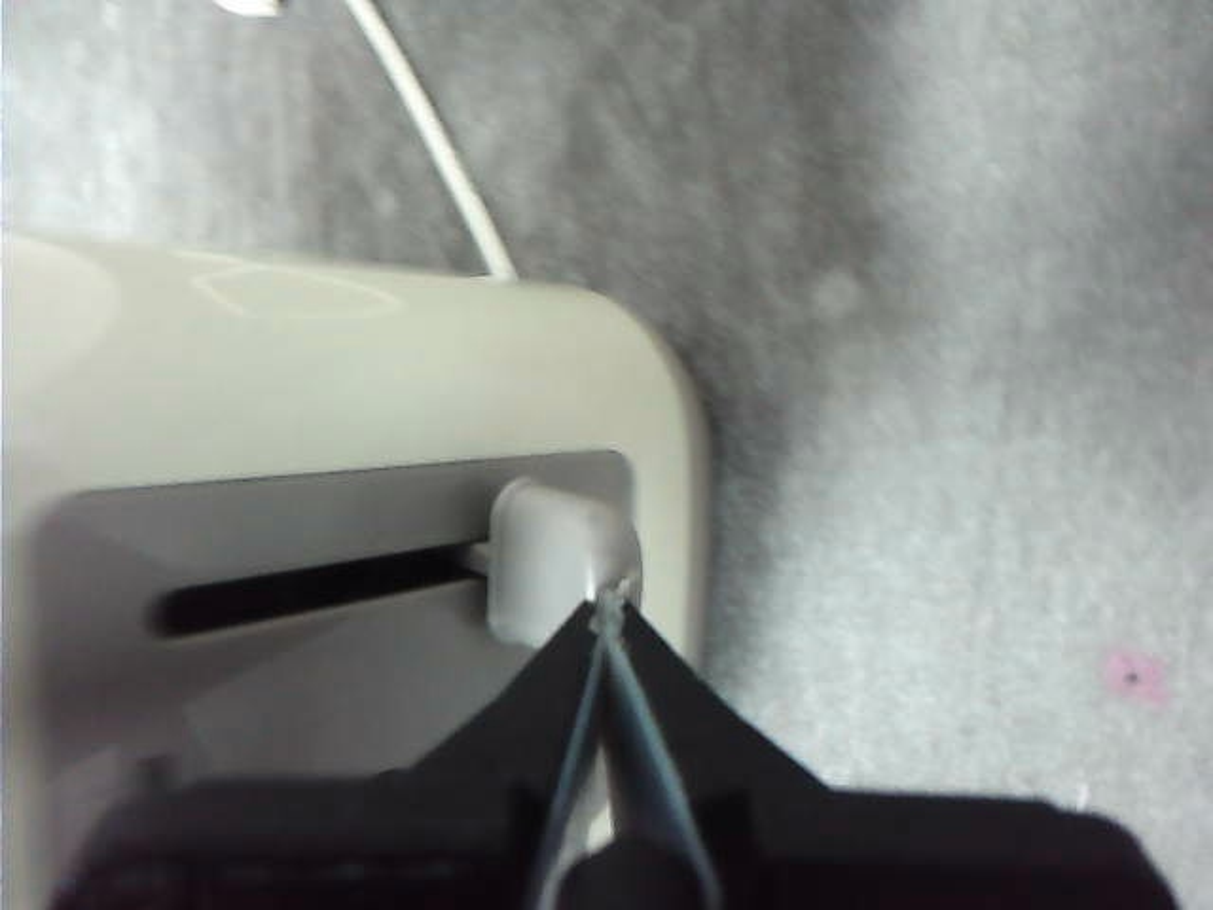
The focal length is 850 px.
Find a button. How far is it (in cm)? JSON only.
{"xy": [552, 564], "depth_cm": 14.4}
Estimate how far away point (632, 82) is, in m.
0.230
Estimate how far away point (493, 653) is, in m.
0.158
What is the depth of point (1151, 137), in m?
0.148
